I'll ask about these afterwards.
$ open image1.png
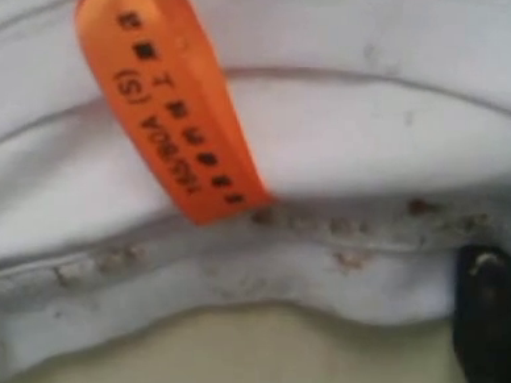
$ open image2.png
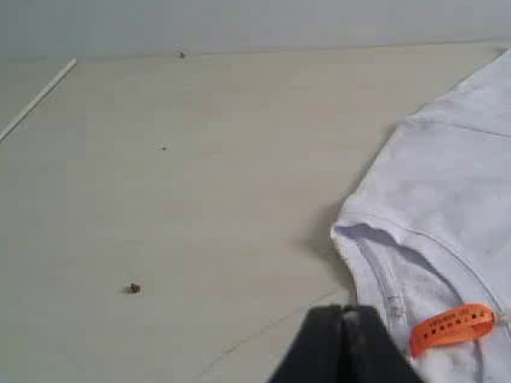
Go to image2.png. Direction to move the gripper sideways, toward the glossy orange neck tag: right.
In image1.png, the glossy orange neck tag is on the left.
